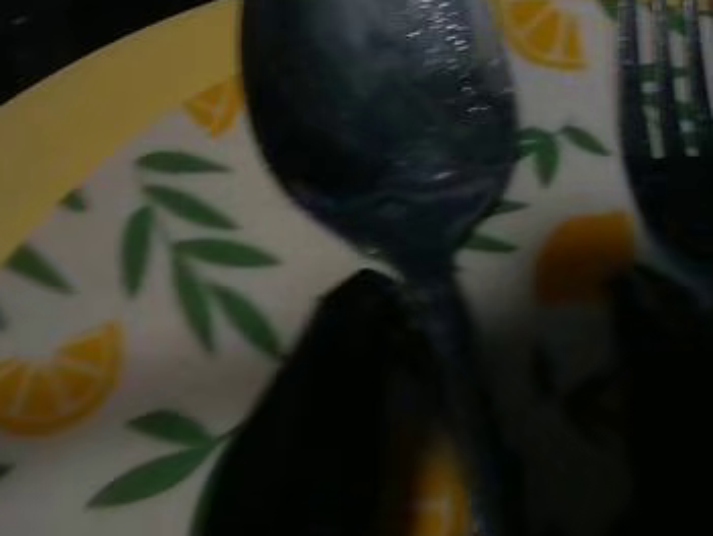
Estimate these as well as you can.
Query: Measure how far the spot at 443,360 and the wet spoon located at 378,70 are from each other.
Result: ~38mm
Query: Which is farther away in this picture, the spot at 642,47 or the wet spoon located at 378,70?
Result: the spot at 642,47
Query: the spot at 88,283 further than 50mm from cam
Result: yes
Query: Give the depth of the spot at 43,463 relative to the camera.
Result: ~101mm
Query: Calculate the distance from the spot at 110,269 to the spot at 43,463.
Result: ~25mm
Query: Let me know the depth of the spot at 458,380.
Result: ~99mm
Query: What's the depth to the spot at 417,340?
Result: ~101mm
